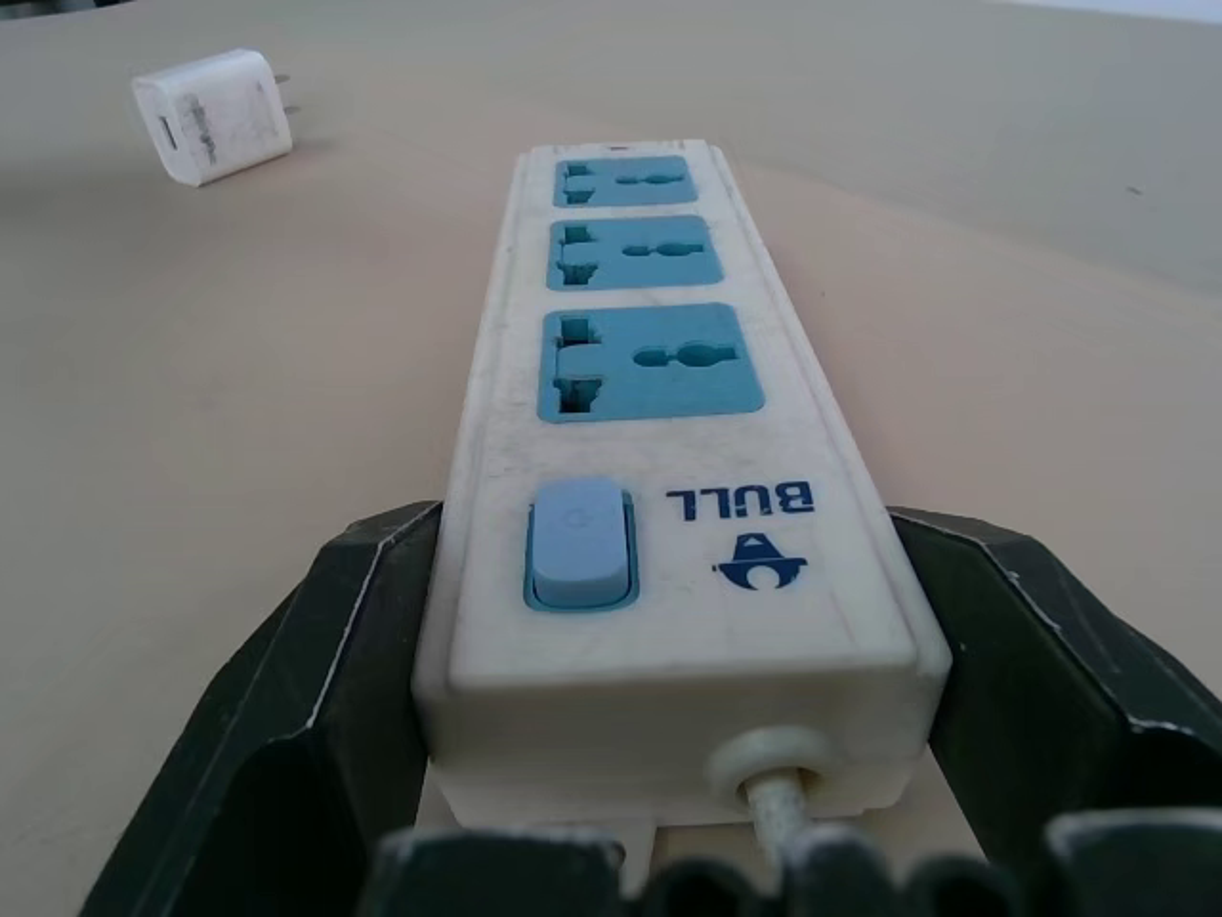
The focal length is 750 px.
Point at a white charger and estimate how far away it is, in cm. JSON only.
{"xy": [216, 119], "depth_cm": 28.9}
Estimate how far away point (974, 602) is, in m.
0.071
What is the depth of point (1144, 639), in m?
0.062
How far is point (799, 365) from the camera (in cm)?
11.3
